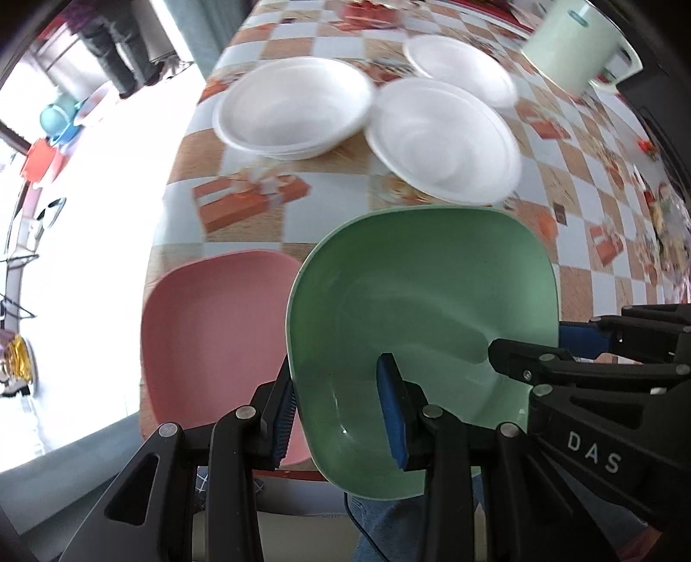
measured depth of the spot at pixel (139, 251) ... 76.7 cm.
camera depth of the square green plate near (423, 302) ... 13.3 cm.
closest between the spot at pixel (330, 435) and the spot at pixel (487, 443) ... The spot at pixel (487, 443).
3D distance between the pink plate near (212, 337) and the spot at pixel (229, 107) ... 21.0 cm.
